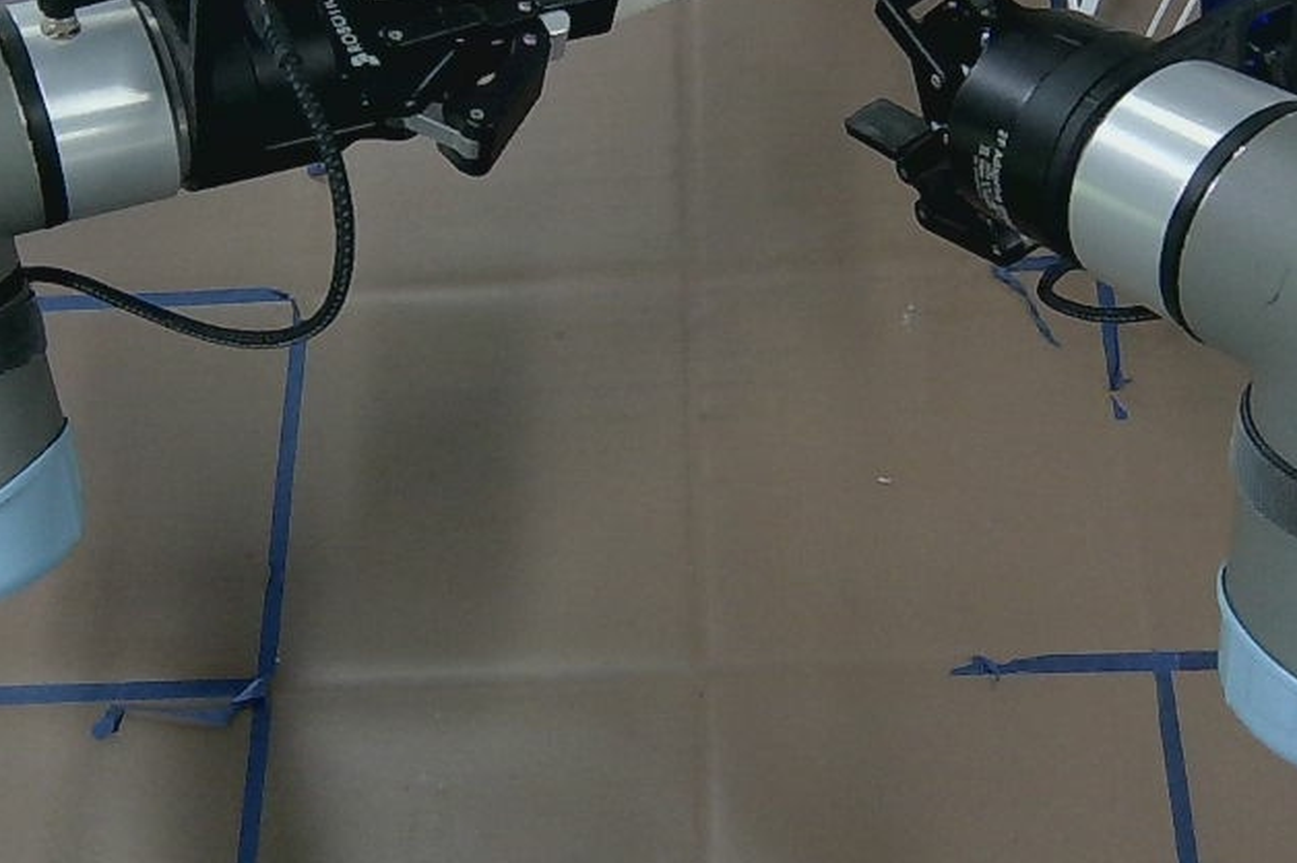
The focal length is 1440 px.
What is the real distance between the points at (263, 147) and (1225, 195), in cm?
31.4
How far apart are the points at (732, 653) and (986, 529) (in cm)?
15.8
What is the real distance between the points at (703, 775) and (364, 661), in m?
0.196
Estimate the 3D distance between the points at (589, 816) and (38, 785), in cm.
29.9
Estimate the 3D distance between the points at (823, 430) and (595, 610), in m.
0.166
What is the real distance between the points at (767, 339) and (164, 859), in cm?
43.8
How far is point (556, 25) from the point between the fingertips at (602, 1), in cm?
4.3
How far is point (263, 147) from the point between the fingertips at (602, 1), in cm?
16.3
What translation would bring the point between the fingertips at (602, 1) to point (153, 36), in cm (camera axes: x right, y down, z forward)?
-14.4, 3.6, -11.6
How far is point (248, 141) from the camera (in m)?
0.501
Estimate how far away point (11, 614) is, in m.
0.822
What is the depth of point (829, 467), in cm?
83.1
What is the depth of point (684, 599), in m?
0.802
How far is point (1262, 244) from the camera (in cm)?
37.7
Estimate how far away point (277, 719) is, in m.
0.789
